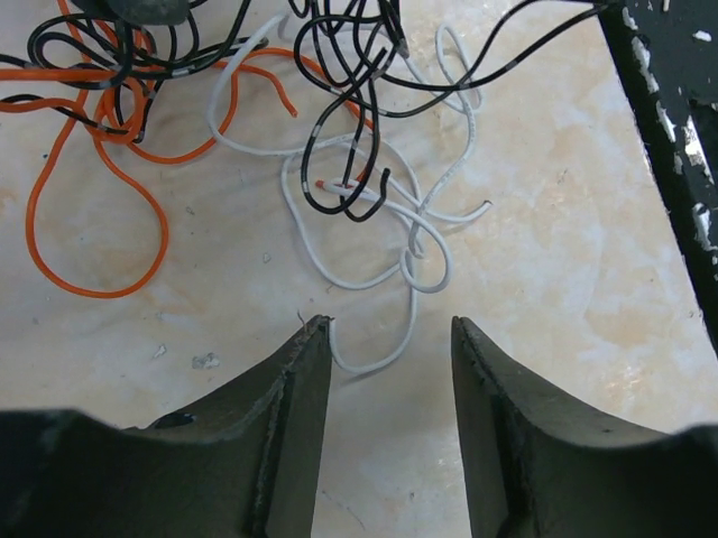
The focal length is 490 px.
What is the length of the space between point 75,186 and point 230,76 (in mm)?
61

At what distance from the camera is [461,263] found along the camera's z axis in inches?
6.37

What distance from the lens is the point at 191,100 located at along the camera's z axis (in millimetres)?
160

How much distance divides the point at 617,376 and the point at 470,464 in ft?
0.260

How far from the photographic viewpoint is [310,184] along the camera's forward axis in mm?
161

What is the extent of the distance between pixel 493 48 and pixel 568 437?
0.138 m

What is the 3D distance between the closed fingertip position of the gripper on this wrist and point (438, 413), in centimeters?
3.8

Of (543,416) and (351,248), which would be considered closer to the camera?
(543,416)

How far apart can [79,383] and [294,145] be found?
0.345 feet

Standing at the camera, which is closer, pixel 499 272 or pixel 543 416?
pixel 543 416

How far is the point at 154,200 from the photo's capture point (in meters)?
0.161

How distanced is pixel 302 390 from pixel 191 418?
0.099 feet

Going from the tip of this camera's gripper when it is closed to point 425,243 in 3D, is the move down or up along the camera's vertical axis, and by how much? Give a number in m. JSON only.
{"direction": "up", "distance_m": 0.028}

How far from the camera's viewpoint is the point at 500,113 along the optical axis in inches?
6.28

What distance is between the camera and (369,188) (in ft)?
0.527

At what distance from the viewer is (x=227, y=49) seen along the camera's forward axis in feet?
0.518

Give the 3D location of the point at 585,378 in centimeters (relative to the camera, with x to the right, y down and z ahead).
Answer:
(7.9, 3.8, 16.4)

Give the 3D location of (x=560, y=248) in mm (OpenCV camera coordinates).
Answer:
(69, -7, 162)

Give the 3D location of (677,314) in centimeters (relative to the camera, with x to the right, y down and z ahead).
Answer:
(11.2, 1.6, 16.3)

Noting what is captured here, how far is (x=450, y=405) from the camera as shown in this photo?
0.538ft

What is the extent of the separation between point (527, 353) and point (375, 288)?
5.7 cm

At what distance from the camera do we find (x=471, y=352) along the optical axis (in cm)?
11.5

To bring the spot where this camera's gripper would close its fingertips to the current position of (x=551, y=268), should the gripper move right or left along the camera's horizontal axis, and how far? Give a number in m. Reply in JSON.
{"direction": "right", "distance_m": 0.056}

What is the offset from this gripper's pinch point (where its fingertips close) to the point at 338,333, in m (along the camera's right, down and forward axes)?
(-0.017, 0.002, 0.014)
